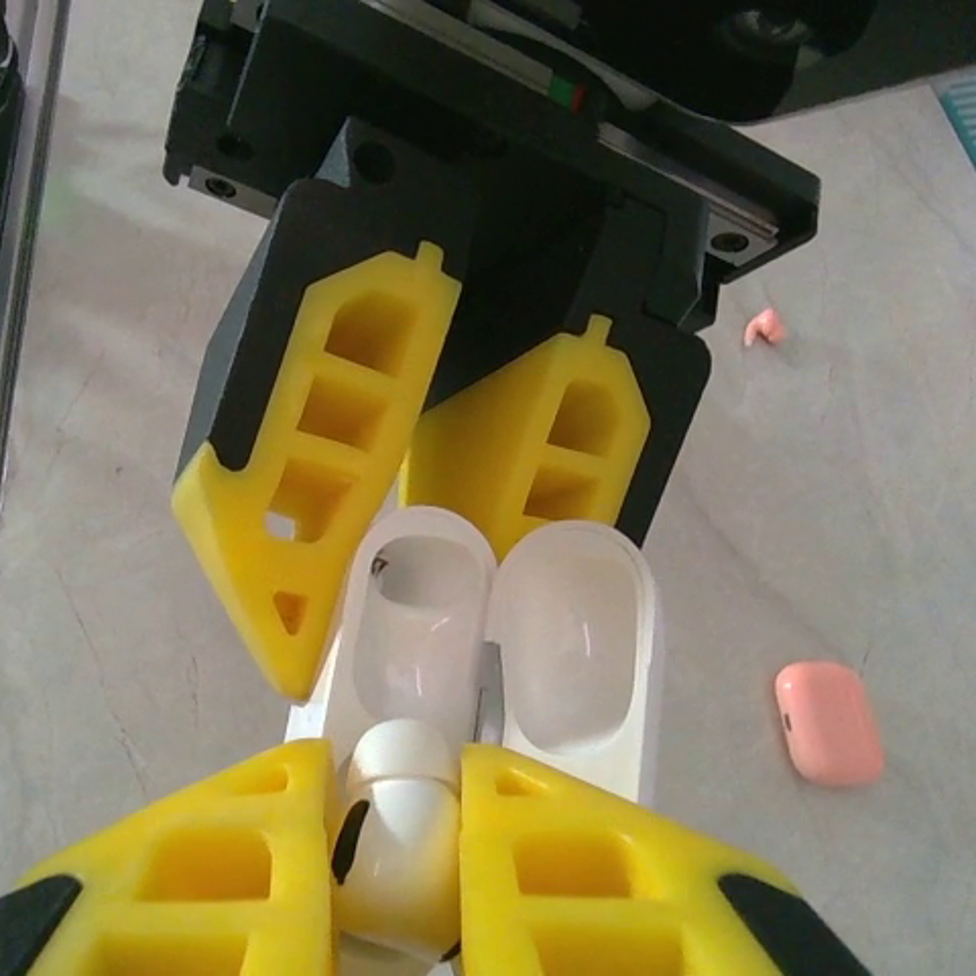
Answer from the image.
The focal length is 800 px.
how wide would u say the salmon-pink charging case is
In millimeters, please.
45
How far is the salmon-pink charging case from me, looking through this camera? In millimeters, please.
388
